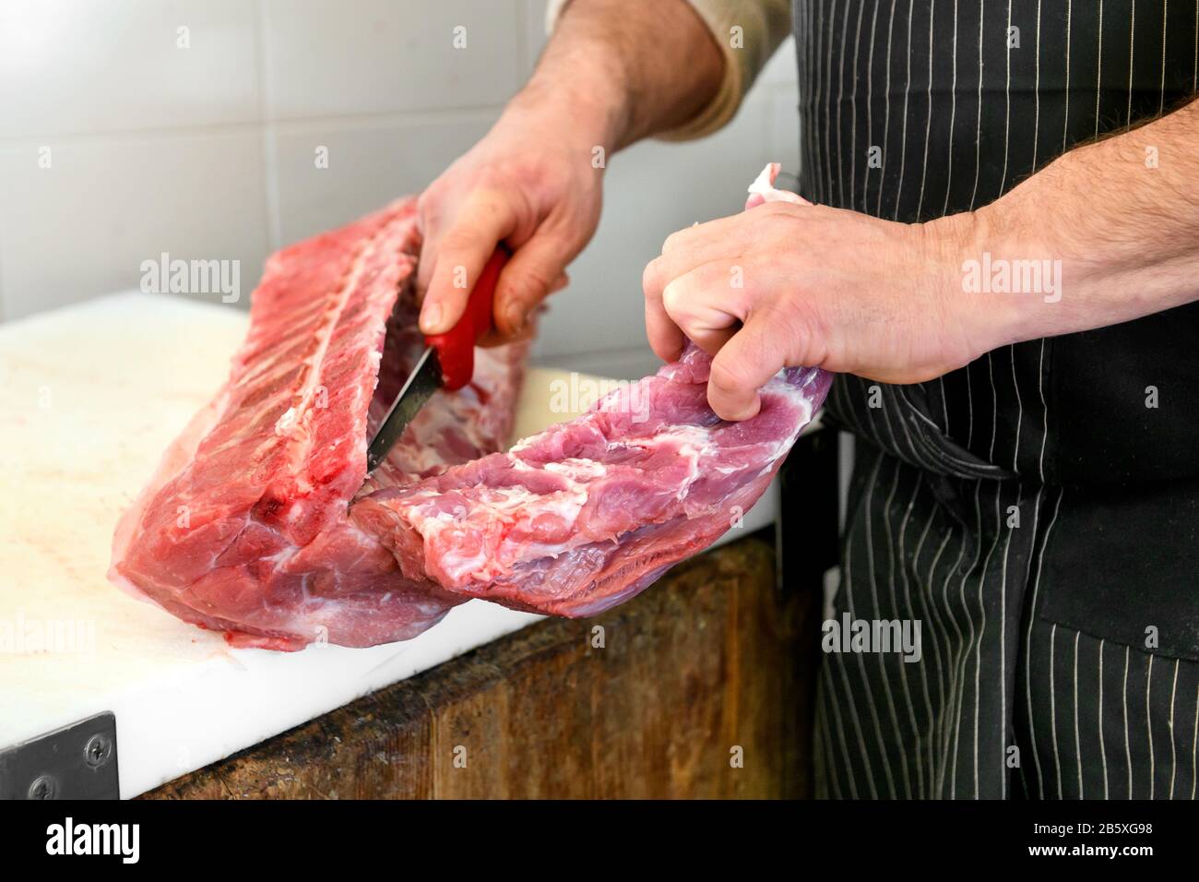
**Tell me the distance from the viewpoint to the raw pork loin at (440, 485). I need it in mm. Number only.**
620

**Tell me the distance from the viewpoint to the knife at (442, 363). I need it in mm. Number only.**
734

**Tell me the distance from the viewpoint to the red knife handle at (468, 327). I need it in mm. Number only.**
744

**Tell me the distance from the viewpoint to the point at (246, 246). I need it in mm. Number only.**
1020

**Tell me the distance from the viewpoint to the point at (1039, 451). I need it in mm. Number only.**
691

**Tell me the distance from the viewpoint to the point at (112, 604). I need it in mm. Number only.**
647

